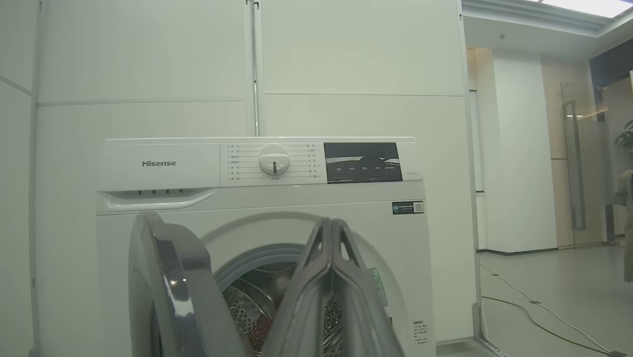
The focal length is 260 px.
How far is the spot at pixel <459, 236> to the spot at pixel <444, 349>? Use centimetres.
51.4 centimetres.
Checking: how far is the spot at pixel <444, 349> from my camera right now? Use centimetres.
111.7 centimetres.
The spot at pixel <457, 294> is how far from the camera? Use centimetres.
106.5 centimetres.
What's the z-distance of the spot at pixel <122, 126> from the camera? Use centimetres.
90.3 centimetres.
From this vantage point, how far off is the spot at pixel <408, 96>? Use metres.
1.064 metres.
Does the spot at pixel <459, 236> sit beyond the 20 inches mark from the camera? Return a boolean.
True
